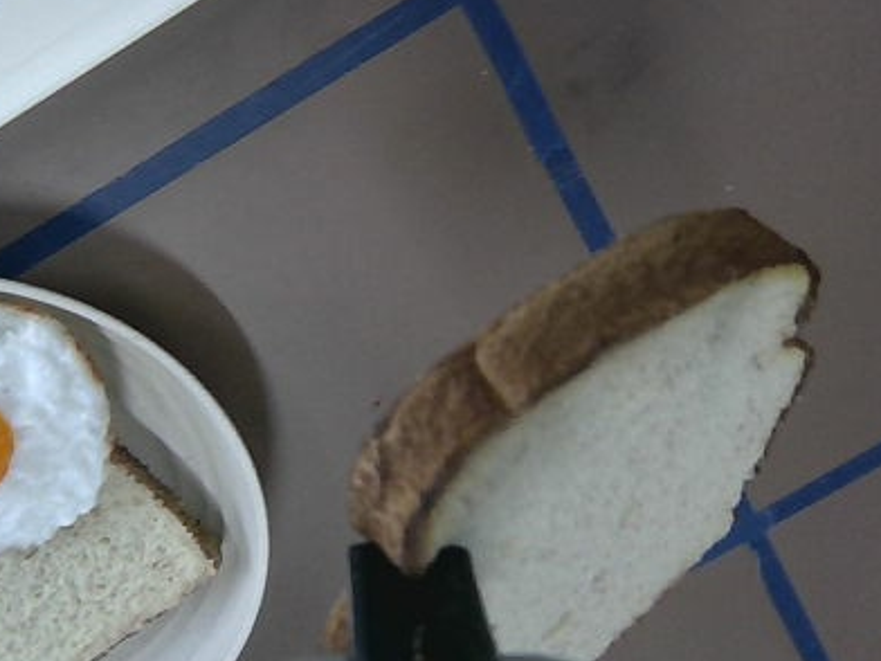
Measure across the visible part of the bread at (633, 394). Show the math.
Real span ≈ 6.8 cm
Opposite edges: (473, 555), (786, 242)
Apparent span = √((786 − 473)² + (555 − 242)²) = 443 px
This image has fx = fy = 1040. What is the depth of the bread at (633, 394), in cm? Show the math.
Distance = focal length × real span / apparent span = 1040 × 6.8 / 443 = 16.0 cm
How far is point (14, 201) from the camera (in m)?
0.312
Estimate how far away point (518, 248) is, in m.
0.341
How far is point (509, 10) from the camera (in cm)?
31.2
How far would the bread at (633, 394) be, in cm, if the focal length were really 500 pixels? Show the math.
Distance = focal length × real span / apparent span = 500 × 6.8 / 443 = 7.7 cm
